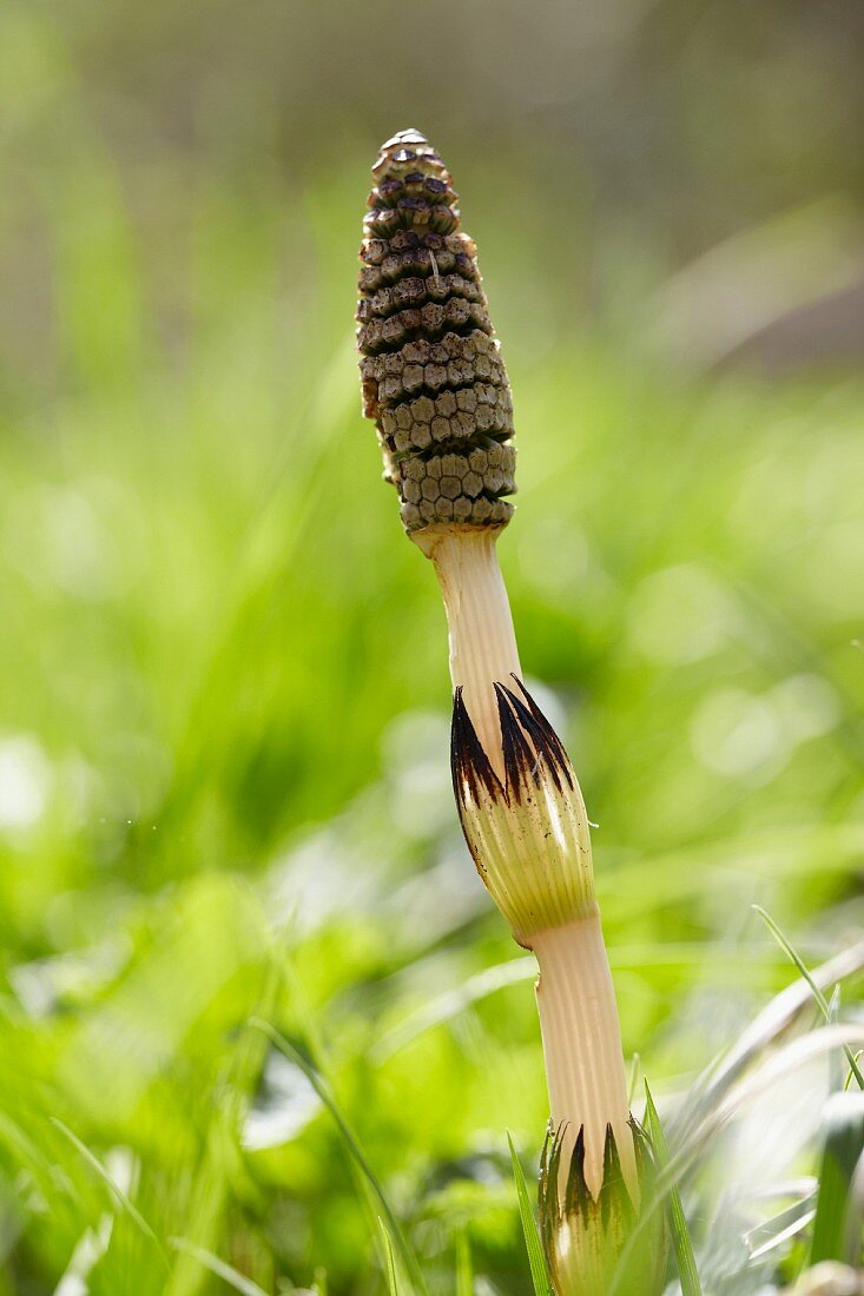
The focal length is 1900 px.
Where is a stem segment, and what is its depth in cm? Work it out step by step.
Pixel: (584, 1045)
Endpoints: (566, 925), (597, 1192)
Span in the image = sqrt((597 - 566)**2 + (1192 - 925)**2) = 269 px
True span ~ 2.1 cm
Distance from the camera = focal length * true span / span in the image = 1900 * 2.1 / 269 = 14.8 cm
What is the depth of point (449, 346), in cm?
15.0
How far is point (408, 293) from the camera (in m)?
0.151
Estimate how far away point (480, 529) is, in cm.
15.5
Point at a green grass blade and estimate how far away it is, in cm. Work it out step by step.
Pixel: (809, 980)
Endpoints: (760, 905), (863, 1088)
Span in the image = sqrt((863 - 760)**2 + (1088 - 905)**2) = 210 px
True span ~ 1.7 cm
Distance from the camera = focal length * true span / span in the image = 1900 * 1.7 / 210 = 15.4 cm
